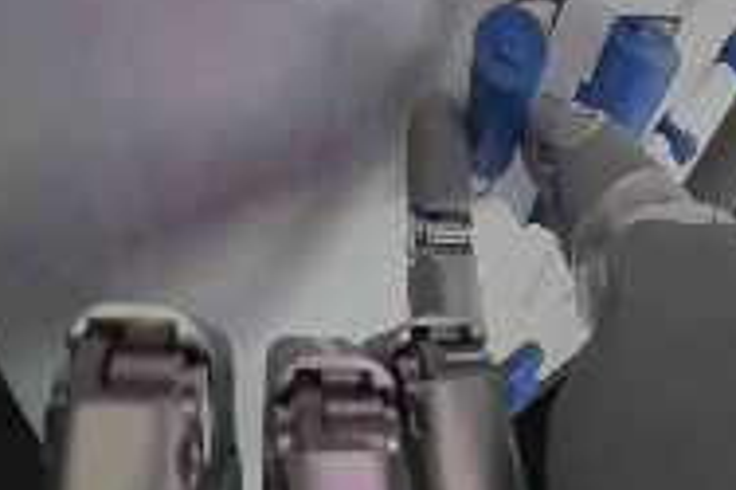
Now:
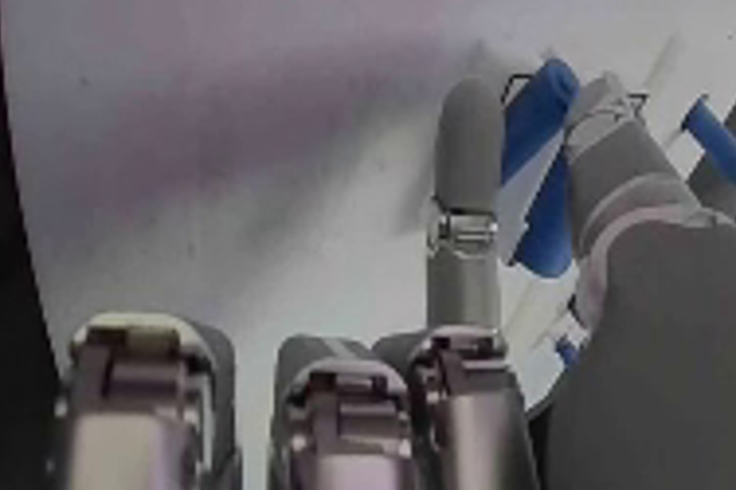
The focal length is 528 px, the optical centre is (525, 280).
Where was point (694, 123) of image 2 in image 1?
[733, 53]
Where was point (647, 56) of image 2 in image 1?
out of view
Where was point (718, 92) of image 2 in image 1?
out of view
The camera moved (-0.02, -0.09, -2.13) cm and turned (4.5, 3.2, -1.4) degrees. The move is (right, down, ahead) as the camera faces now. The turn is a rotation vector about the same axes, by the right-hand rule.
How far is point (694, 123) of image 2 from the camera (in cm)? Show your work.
In image 1: (733, 53)
Lens distortion: too large to triangulate
Depth: about 27.0 cm
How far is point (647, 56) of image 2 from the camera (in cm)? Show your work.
In image 1: out of view, so can't triangulate
Depth: about 21.3 cm
